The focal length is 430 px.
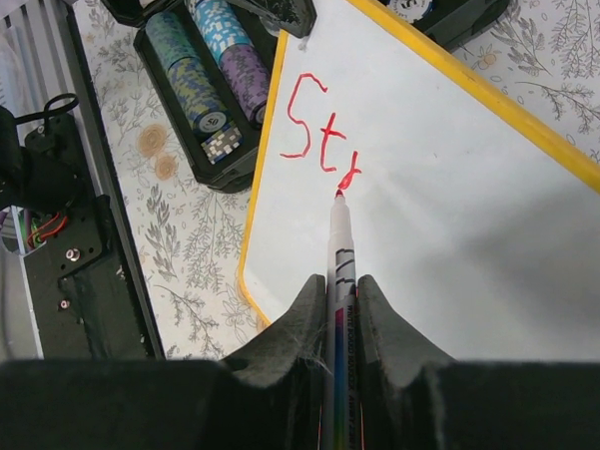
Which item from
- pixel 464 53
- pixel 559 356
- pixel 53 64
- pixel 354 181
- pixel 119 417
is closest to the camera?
pixel 119 417

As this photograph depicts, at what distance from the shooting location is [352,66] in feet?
0.625

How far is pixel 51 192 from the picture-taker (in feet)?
1.596

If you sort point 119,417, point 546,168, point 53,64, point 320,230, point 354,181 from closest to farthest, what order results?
point 119,417 < point 546,168 < point 354,181 < point 320,230 < point 53,64

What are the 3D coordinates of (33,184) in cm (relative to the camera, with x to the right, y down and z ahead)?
(-26.9, -4.1, 46.6)

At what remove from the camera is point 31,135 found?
56.4 centimetres

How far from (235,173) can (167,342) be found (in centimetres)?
18.4

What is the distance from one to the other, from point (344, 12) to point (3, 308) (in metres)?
0.532

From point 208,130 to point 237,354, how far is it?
360 mm

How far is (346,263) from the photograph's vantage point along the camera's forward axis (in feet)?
0.489

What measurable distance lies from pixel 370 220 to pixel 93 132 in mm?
455

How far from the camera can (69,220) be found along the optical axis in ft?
1.681

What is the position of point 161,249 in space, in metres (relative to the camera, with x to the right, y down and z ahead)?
(-0.144, 0.026, 0.470)

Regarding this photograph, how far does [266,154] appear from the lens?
0.273 m

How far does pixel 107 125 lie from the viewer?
1.772 ft

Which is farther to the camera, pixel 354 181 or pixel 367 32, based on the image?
pixel 354 181

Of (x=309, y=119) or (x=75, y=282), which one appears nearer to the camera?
(x=309, y=119)

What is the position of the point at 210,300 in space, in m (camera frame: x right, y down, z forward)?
(-0.087, 0.075, 0.435)

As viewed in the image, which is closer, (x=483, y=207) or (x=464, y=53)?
(x=483, y=207)

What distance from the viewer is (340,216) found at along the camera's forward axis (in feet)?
0.561

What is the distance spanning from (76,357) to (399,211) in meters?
0.440

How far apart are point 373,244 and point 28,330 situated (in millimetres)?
454

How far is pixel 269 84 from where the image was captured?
0.392 metres
